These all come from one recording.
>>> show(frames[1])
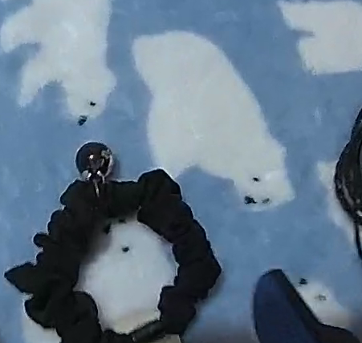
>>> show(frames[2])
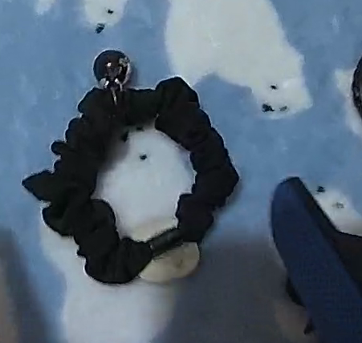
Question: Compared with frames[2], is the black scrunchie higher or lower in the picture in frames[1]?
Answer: lower

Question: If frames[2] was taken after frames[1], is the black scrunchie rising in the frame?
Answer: yes

